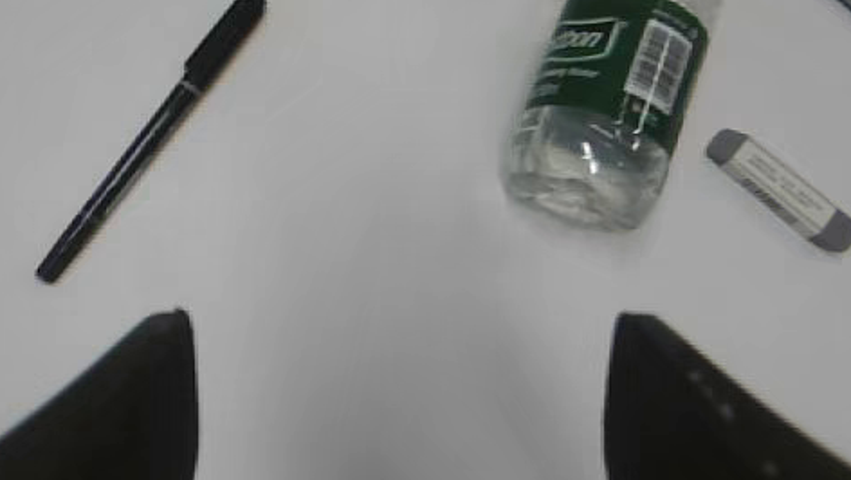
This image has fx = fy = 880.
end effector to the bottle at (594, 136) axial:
0.199 m
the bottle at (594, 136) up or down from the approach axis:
Down
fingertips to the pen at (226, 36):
0.268 m
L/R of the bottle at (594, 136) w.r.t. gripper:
Right
